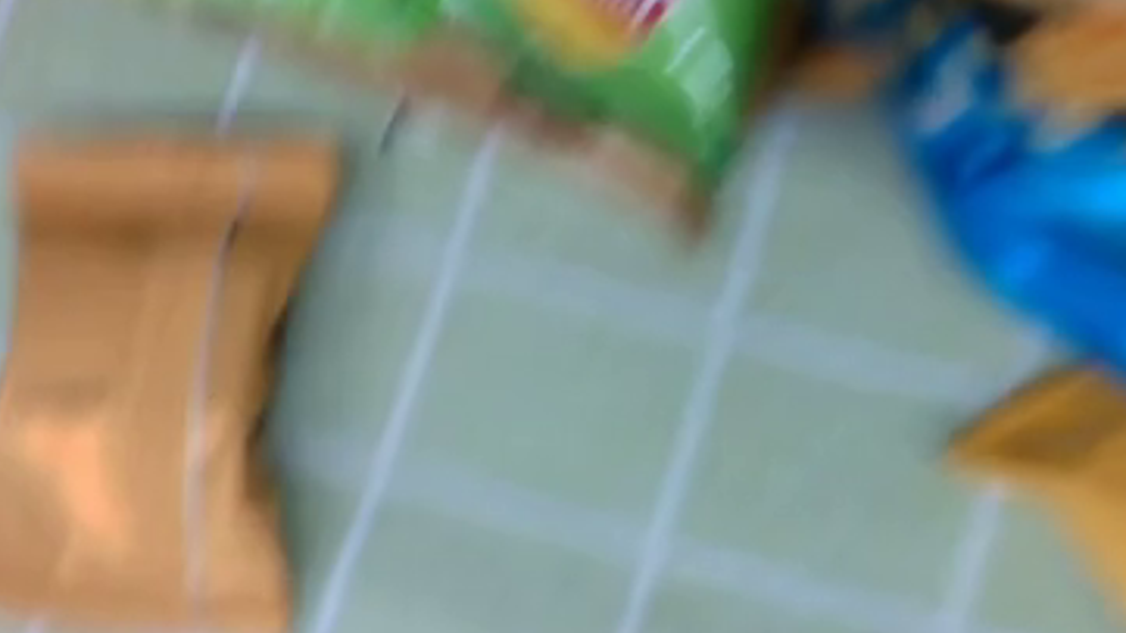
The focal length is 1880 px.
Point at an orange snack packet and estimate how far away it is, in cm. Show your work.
Location: (129, 491)
Opposite edges: (126, 630), (182, 138)
Span in pixels = √((182 - 126)² + (630 - 138)²) = 495 px
Real span ≈ 8.2 cm
Distance from the camera = focal length · real span / span in pixels = 1880 · 8.2 / 495 = 31.1 cm
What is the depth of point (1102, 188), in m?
0.250
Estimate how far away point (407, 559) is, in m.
0.306
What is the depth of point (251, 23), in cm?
32.7
